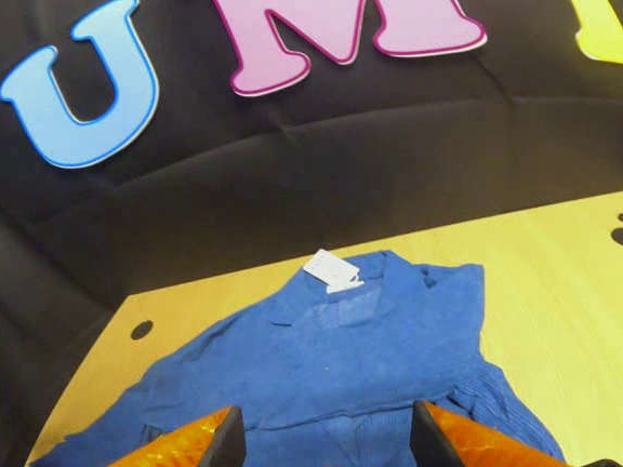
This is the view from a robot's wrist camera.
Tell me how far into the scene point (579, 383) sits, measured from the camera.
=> 22.8 cm
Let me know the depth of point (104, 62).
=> 46.4 cm
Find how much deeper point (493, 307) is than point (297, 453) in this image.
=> 10.5 cm
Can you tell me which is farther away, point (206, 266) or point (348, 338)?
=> point (206, 266)
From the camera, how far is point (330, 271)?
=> 54.6 cm
